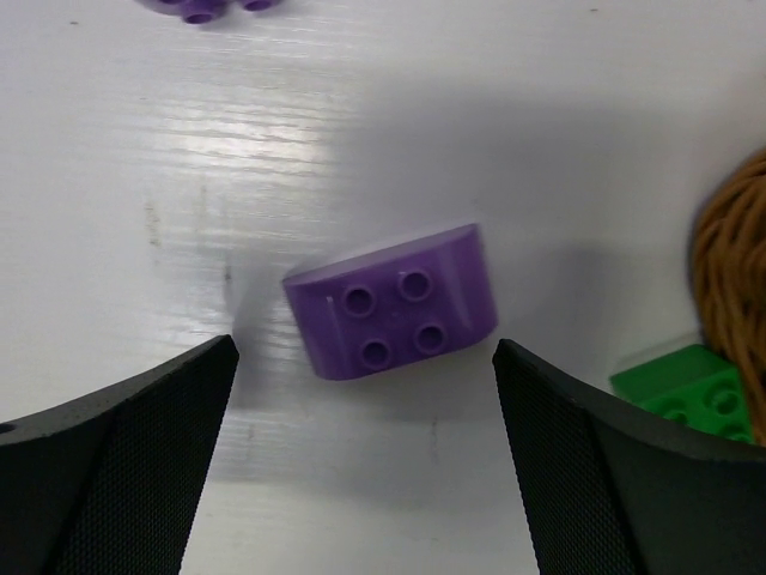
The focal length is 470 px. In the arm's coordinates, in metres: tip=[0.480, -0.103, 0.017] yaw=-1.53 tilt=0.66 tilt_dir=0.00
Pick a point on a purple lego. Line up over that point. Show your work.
Purple lego: at (394, 298)
Going straight down, the gripper lands at: (362, 346)
Error right in the picture ≈ 0.009 m
Error up in the picture ≈ 0.020 m
Picture right, in the arm's axes = (cos(yaw), sin(yaw)) = (cos(-1.53), sin(-1.53)) = (0.041, -0.999)
Picture up, in the arm's axes = (-sin(yaw), cos(yaw)) = (0.999, 0.041)
Move = error right × picture right + error up × picture up = 0.009 × (0.041, -0.999) + 0.020 × (0.999, 0.041) = (0.020, -0.008) m
Goal = tip + move = (0.480, -0.103) + (0.020, -0.008) = (0.500, -0.111) m
Length of the move = √(0.020² + (-0.008)²) = 0.022 m
Lined up before the move (within 0.02 m)? 0.022 ≥ 0.02, so no
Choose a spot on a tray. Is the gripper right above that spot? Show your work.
Tray: at (730, 265)
Going straight down, the gripper lands at: (362, 346)
Error right in the picture ≈ 0.102 m
Error up in the picture ≈ 0.030 m
Picture right, in the arm's axes = (cos(yaw), sin(yaw)) = (cos(-1.53), sin(-1.53)) = (0.041, -0.999)
Picture up, in the arm's axes = (-sin(yaw), cos(yaw)) = (0.999, 0.041)
Move = error right × picture right + error up × picture up = 0.102 × (0.041, -0.999) + 0.030 × (0.999, 0.041) = (0.034, -0.101) m
Goal = tip + move = (0.480, -0.103) + (0.034, -0.101) = (0.514, -0.204) m
Length of the move = √(0.034² + (-0.101)²) = 0.107 m
Lined up (within 0.02 m)? 0.107 ≥ 0.02, so no
